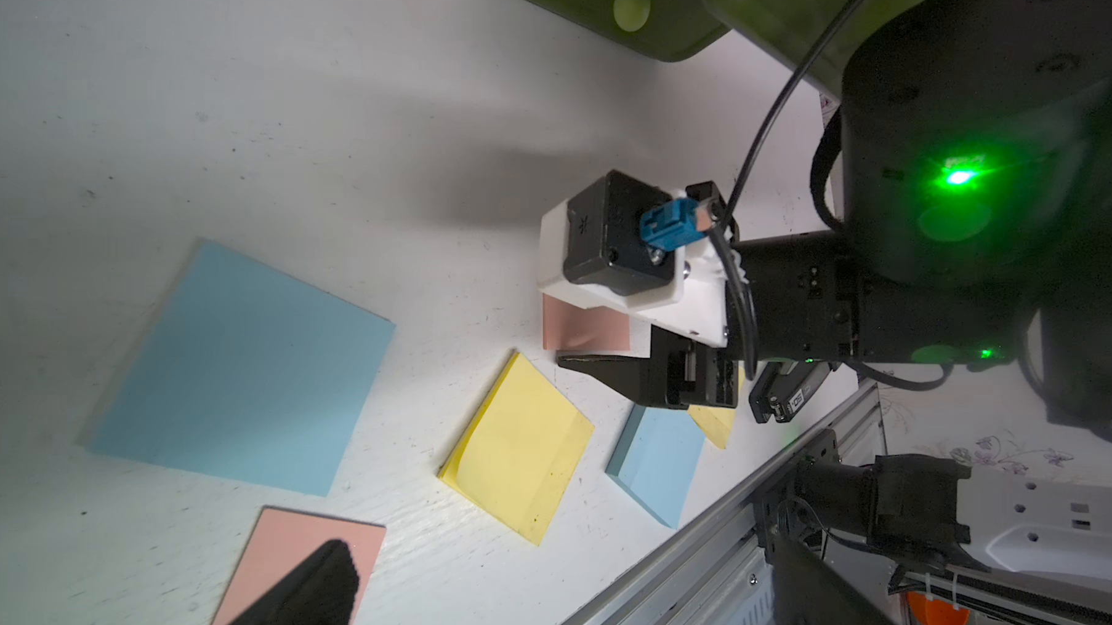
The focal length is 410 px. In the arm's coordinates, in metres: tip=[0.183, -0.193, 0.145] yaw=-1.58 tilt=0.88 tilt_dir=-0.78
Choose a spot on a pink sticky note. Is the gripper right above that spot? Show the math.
Pink sticky note: at (289, 534)
Where the gripper would land: (391, 465)
Offset right in the image ≈ -0.040 m
Offset up in the image ≈ -0.021 m
Image right, in the arm's axes = (cos(yaw), sin(yaw)) = (cos(-1.58), sin(-1.58)) = (-0.009, -1.000)
Image up, in the arm's axes = (-sin(yaw), cos(yaw)) = (1.000, -0.009)
Move = offset right × image right + offset up × image up = -0.040 × (-0.009, -1.000) + (-0.021) × (1.000, -0.009) = (-0.021, 0.040) m
Target = tip + move = (0.183, -0.193) + (-0.021, 0.040) = (0.162, -0.153) m
Length of the move = √((-0.021)² + 0.040²) = 0.045 m
Lined up (within 0.02 m)? 0.045 ≥ 0.02, so no
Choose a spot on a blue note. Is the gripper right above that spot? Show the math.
Blue note: at (244, 390)
Where the gripper would land: (391, 465)
Offset right in the image ≈ -0.058 m
Offset up in the image ≈ 0.034 m
Image right, in the arm's axes = (cos(yaw), sin(yaw)) = (cos(-1.58), sin(-1.58)) = (-0.009, -1.000)
Image up, in the arm's axes = (-sin(yaw), cos(yaw)) = (1.000, -0.009)
Move = offset right × image right + offset up × image up = -0.058 × (-0.009, -1.000) + 0.034 × (1.000, -0.009) = (0.035, 0.058) m
Target = tip + move = (0.183, -0.193) + (0.035, 0.058) = (0.218, -0.135) m
Length of the move = √(0.035² + 0.058²) = 0.068 m
Lined up (within 0.02 m)? 0.068 ≥ 0.02, so no
